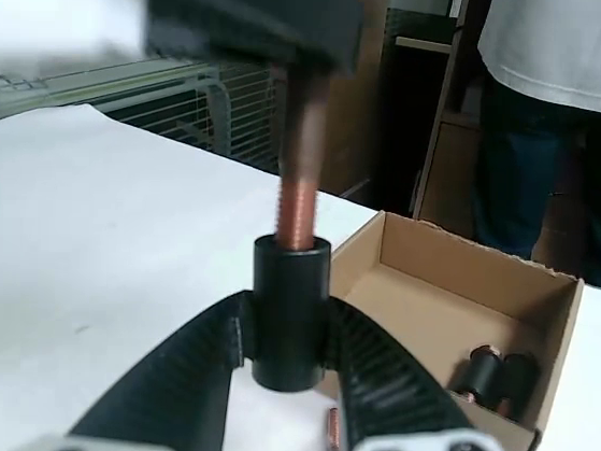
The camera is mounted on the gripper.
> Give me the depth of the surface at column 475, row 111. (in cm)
127.9 cm.
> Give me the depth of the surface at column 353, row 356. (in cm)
10.7 cm.
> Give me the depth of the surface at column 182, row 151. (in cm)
61.3 cm.
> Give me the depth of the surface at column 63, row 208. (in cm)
47.4 cm.
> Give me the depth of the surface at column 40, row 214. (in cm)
46.0 cm.
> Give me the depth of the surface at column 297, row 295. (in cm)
12.8 cm.
